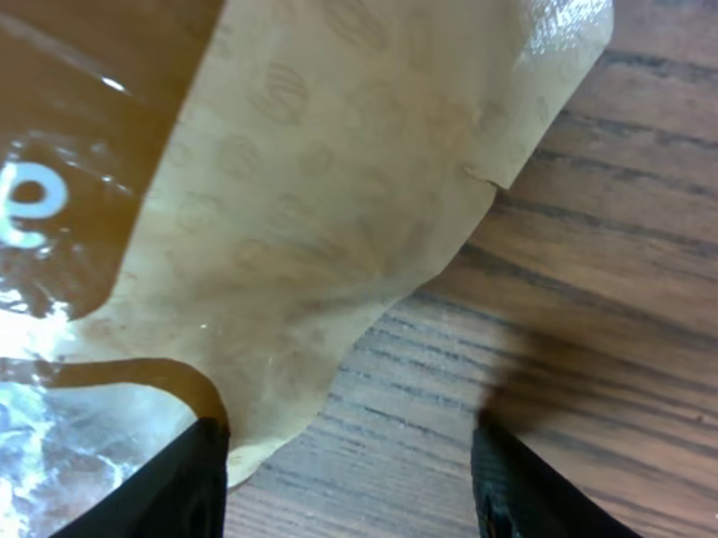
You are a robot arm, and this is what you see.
Depth-wise, the spot at column 186, row 335 or the spot at column 138, row 50: which comes first?
I'd say the spot at column 138, row 50.
Please tell me the depth of the spot at column 572, row 94 as seen from the camera.
I'd say 65 millimeters.
So how far away from us is the spot at column 148, row 94 in this picture?
Looks like 73 millimeters.
camera to the spot at column 534, row 425 distance pls
The spot at column 534, row 425 sits about 94 millimeters away.
How far away from the viewer does the spot at column 654, row 233 sit?
It's about 72 millimeters away.
